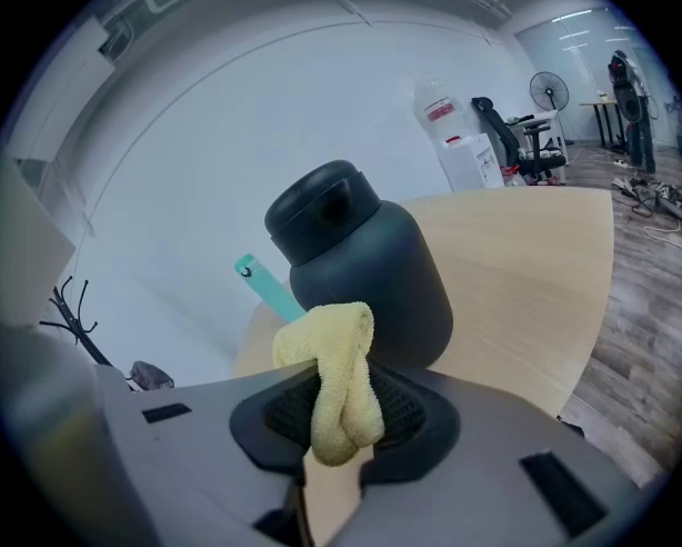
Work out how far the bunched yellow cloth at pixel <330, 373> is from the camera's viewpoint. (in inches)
4

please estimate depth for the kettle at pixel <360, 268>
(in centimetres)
11

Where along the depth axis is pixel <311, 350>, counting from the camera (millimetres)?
103

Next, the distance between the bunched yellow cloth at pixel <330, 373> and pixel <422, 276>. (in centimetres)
9

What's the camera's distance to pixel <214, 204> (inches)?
32

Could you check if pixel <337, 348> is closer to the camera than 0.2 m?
yes

